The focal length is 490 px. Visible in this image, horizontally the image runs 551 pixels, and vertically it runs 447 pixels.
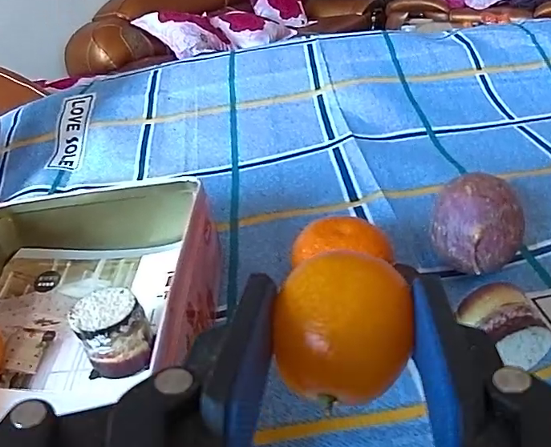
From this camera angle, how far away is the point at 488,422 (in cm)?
7.3

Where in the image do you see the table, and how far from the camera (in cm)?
[517, 113], 37.5 cm

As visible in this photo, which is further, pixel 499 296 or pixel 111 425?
pixel 499 296

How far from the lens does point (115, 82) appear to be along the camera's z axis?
46.2cm

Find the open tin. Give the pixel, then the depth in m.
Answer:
(100, 206), 0.282 m

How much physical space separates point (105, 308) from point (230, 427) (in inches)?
5.70

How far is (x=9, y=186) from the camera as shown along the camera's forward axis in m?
0.41

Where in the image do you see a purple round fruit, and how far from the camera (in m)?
(475, 223), 0.206 m

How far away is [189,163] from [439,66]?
0.25m

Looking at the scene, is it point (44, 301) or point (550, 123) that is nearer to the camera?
point (44, 301)

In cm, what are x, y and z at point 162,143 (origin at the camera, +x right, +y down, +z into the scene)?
(-9.8, -6.6, 40.8)

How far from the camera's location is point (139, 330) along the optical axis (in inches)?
8.08

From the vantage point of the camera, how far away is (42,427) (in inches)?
2.83

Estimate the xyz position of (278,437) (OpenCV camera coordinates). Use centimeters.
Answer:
(-0.1, 8.1, 17.3)

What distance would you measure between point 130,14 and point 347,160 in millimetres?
2457

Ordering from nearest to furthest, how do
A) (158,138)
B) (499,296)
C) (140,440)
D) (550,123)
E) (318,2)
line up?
1. (140,440)
2. (499,296)
3. (550,123)
4. (158,138)
5. (318,2)

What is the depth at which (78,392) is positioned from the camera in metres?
0.20

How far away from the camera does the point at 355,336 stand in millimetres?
106

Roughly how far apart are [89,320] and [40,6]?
2.56 meters

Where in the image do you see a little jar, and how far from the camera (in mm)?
[112,332], 196 mm

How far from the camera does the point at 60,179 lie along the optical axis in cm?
39.0
